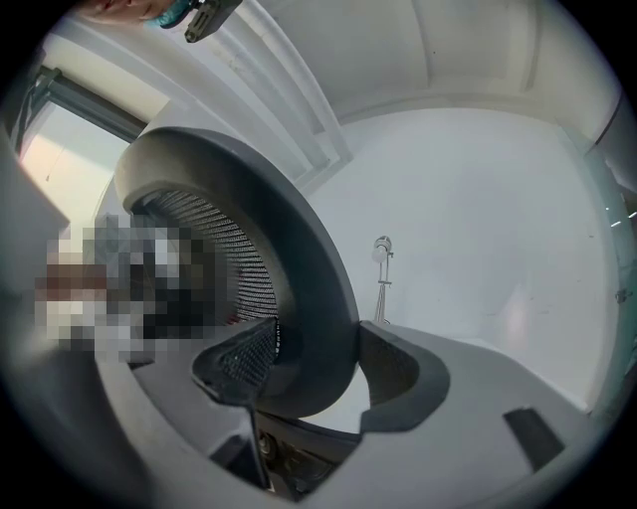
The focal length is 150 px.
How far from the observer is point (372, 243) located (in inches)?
31.00

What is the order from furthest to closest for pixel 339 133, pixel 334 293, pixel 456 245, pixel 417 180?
1. pixel 339 133
2. pixel 417 180
3. pixel 456 245
4. pixel 334 293

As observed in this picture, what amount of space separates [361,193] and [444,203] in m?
0.481

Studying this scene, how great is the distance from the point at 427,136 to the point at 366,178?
0.556 meters

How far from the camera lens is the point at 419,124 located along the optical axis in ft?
2.610

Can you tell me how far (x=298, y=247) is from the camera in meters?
0.081

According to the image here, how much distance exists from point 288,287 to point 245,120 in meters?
1.161

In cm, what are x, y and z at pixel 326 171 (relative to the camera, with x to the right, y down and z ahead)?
(5.9, -61.5, 109.2)

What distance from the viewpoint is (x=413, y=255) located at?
668 mm

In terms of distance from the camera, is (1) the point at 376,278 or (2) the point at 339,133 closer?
(1) the point at 376,278

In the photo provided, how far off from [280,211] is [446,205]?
0.908 metres

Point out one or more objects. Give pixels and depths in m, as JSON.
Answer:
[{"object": "thin metal stand", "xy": [381, 281], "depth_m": 0.590}]

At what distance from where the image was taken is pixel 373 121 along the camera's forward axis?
39.63 inches

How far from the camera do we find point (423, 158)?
0.739 metres

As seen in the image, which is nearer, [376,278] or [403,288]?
[403,288]

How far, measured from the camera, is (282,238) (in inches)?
3.17

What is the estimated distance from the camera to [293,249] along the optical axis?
81mm

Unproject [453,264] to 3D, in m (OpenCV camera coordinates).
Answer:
(0.627, 0.069, 0.564)
